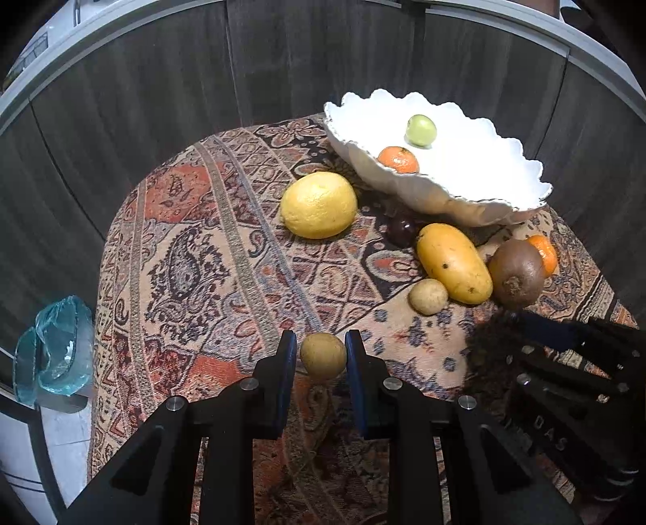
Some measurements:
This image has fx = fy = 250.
greater camera distance (the small round tan fruit at (323, 358), the patterned cloth at (194, 259))	patterned cloth
the spot at (120, 326) observed depth (centimeters)	16
the spot at (502, 163) rearward offset from the spot at (227, 359) (centimeters)	11
measured distance the patterned cloth at (194, 259) to the small round tan fruit at (323, 358) (centimeters)	15
